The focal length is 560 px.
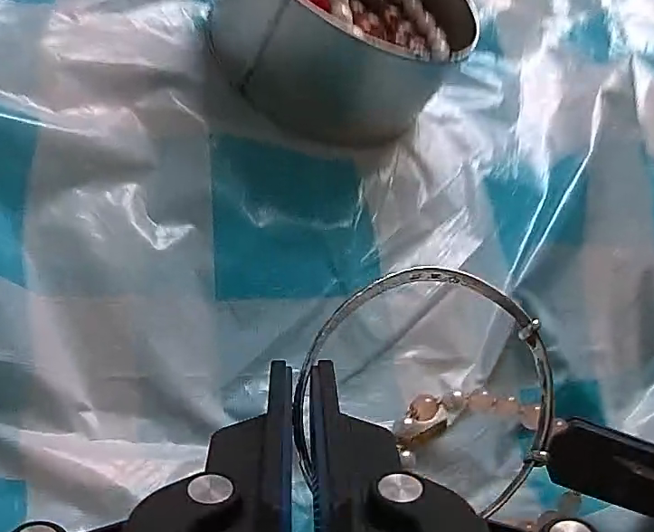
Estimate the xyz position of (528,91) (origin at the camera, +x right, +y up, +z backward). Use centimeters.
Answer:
(10.6, 8.9, -26.7)

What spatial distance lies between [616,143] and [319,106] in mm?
153

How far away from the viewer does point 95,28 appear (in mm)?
171

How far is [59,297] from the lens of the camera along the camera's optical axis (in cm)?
13.9

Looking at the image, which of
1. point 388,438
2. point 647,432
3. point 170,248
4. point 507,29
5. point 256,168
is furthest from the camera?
point 507,29

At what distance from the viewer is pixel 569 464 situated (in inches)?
5.86

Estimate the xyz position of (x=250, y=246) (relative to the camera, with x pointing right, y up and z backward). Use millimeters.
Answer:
(-24, 6, -170)

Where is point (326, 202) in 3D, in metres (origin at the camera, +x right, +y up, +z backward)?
(0.000, 0.022, -0.189)

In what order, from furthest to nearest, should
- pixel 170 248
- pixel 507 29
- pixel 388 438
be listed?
pixel 507 29
pixel 170 248
pixel 388 438

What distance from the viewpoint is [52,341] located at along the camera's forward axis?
0.133 meters

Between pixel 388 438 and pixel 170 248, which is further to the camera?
pixel 170 248

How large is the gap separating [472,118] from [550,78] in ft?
0.246

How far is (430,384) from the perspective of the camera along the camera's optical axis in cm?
17.6

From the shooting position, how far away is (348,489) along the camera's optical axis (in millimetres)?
86

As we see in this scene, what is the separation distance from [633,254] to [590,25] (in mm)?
166

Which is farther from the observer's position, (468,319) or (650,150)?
(650,150)

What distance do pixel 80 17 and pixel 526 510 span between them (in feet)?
0.757

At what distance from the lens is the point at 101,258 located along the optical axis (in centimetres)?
14.8

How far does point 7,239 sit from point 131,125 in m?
0.056

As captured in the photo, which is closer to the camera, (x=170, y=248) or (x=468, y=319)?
(x=170, y=248)

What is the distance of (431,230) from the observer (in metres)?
0.203

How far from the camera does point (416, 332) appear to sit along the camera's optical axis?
182mm

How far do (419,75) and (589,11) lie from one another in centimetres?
22.2
